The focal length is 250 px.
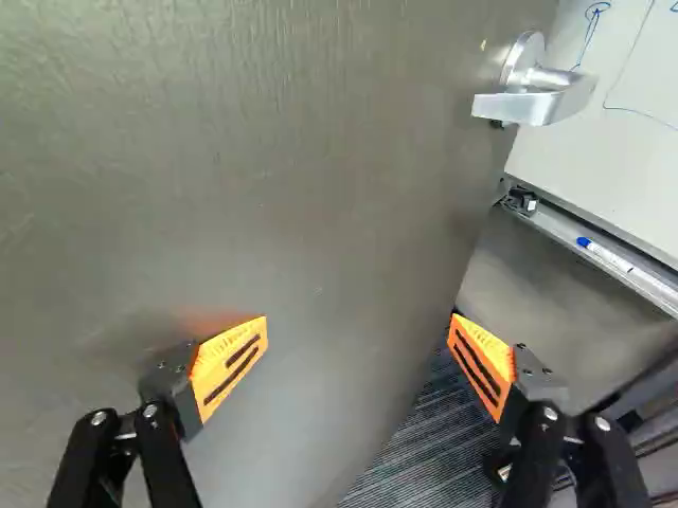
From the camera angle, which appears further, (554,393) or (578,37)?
(578,37)

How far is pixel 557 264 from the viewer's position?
789mm

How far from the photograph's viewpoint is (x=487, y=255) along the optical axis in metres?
1.063

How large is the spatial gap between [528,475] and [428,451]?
37.88 inches

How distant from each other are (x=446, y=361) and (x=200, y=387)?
44.51 inches

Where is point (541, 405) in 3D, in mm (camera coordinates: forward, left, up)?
(106, -83, -61)

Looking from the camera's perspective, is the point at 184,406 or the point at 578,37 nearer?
the point at 184,406

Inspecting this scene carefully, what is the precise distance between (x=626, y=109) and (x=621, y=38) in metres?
0.131

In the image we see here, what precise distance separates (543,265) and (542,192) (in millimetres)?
285

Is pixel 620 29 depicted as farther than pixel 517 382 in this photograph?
Yes

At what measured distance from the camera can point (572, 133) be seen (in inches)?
22.68

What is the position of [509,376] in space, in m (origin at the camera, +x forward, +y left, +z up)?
(0.120, -0.077, -0.054)

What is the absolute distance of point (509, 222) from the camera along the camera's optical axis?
934 mm

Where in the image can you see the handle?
(534,107)

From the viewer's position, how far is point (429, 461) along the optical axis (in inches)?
31.99

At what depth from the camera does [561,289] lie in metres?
0.788

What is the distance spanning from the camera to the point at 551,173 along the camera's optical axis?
642 millimetres

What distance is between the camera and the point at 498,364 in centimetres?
12.7
